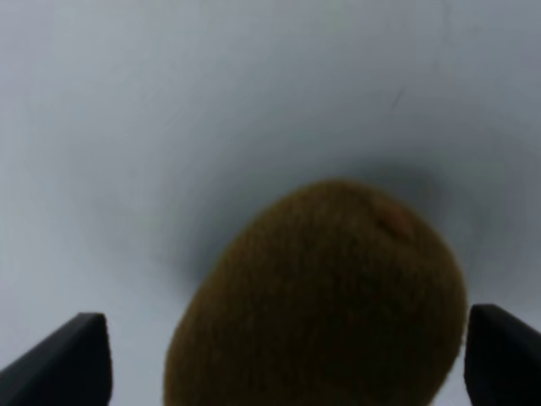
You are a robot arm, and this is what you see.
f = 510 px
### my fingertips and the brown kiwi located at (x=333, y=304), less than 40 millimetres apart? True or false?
True.

